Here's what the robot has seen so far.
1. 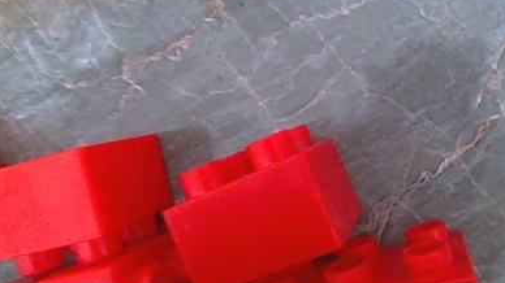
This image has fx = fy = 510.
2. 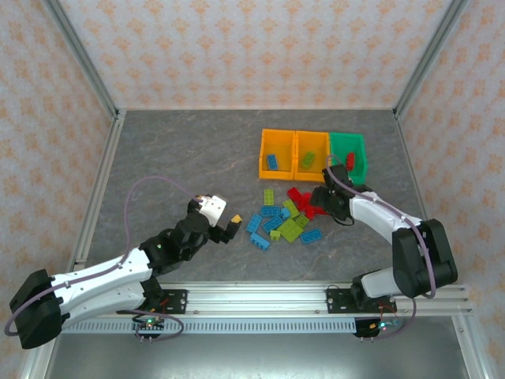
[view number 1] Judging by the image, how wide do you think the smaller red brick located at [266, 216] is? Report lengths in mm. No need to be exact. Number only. 26
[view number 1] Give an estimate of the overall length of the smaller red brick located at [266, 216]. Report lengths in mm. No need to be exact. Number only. 40
